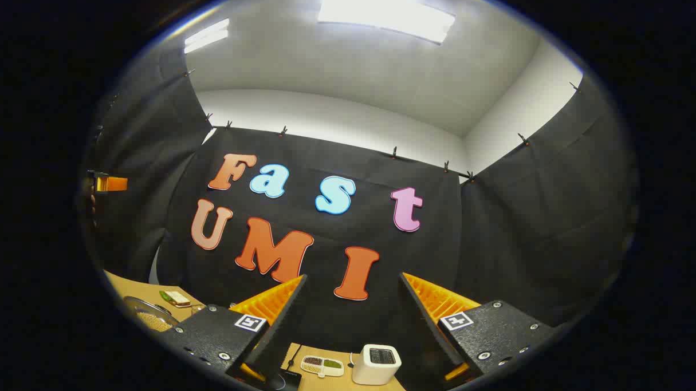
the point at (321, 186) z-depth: 1.00 metres
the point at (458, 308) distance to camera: 0.08 metres
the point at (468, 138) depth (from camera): 2.14 metres
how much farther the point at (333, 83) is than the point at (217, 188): 1.21 metres
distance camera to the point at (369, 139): 2.12 metres
